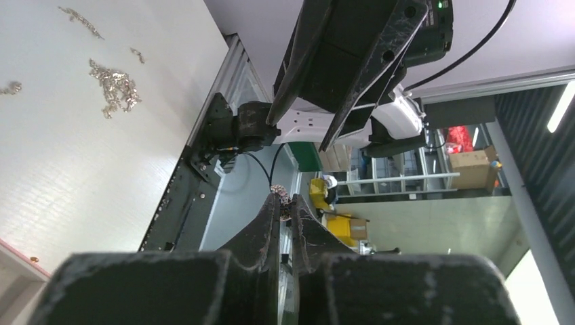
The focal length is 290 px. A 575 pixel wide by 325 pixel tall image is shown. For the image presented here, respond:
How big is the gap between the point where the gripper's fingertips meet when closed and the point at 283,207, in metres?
0.03

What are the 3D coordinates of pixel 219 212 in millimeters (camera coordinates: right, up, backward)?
(-145, -103, -605)

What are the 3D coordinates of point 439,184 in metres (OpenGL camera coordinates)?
(2.101, -0.293, -4.062)

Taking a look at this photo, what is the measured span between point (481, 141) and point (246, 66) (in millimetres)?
4418

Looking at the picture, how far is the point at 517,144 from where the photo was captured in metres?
3.91

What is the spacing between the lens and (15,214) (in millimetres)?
284

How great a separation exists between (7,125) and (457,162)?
437.3 cm

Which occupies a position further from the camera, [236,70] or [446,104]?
[446,104]

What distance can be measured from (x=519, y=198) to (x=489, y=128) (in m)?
1.09

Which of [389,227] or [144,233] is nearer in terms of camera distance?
[144,233]

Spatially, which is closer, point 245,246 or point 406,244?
point 245,246

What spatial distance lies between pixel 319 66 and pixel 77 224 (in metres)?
0.33

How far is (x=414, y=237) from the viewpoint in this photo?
14.525 ft

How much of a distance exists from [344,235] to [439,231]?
54.58 inches

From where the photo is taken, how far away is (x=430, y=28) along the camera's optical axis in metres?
0.27

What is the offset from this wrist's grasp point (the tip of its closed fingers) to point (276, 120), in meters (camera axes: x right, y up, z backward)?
(-0.007, 0.046, -0.043)

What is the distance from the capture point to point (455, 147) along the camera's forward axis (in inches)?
160.31

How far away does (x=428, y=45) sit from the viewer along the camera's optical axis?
0.28m

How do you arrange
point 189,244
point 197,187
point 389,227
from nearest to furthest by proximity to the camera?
point 189,244, point 197,187, point 389,227

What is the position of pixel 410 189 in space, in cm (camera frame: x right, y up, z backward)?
(174.4, -36.8, -417.2)

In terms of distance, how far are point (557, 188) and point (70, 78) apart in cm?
435.8

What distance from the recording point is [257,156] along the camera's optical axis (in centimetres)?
80.6

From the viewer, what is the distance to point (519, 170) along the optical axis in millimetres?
3845

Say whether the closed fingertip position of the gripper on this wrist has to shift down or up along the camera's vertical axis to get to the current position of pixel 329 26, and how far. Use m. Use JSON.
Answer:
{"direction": "up", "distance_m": 0.123}

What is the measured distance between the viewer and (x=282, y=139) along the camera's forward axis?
548 mm

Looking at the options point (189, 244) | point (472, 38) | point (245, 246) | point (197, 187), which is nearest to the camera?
point (245, 246)

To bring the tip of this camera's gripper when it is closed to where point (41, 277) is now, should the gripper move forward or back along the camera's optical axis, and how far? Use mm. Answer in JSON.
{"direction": "forward", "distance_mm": 126}
